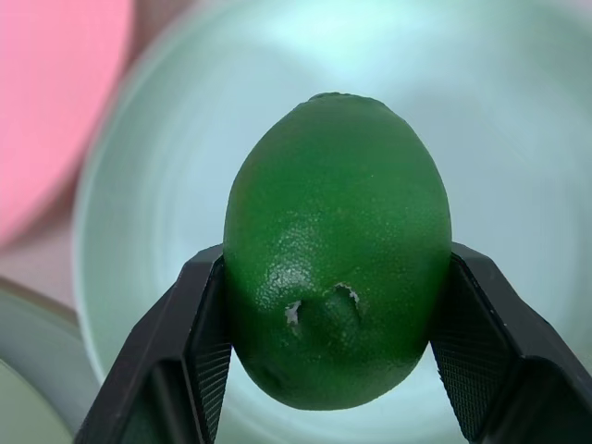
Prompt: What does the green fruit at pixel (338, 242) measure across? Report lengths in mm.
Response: 48 mm.

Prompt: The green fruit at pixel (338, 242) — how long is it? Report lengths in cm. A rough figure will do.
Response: 7 cm.

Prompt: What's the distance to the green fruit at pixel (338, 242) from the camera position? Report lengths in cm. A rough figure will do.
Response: 7 cm.

